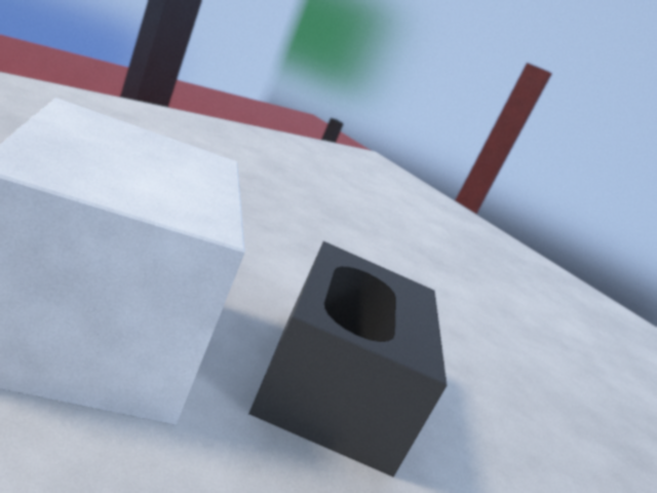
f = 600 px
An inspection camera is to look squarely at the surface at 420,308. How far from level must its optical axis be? Approximately 90°.
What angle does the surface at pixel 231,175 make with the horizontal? Approximately 1°.
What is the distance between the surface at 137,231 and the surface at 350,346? Approximately 86 millimeters.
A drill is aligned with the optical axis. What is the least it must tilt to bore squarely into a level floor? Approximately 70°.
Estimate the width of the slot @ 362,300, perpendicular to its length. Approximately 31 millimeters.
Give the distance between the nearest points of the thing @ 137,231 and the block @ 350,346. Approximately 27 millimeters.
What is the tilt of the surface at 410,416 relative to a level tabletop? Approximately 90°.
